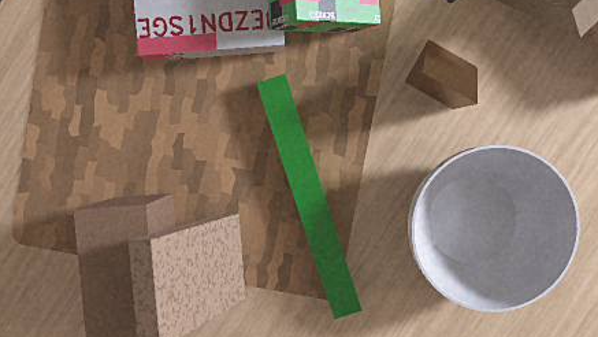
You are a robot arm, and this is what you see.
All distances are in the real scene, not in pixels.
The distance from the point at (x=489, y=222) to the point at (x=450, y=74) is 123 mm.
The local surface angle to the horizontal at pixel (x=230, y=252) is 70°.
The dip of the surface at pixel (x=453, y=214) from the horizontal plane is 0°.
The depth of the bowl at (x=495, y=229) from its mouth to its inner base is 54 mm.
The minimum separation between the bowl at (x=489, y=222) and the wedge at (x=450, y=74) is 29 mm.
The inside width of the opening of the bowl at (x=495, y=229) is 113 mm.
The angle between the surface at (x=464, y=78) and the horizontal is 60°.
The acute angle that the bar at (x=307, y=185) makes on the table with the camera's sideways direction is 72°.
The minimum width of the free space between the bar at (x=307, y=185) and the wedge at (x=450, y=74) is 85 mm.
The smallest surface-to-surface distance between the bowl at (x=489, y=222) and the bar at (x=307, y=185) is 50 mm.
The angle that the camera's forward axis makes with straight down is 2°.
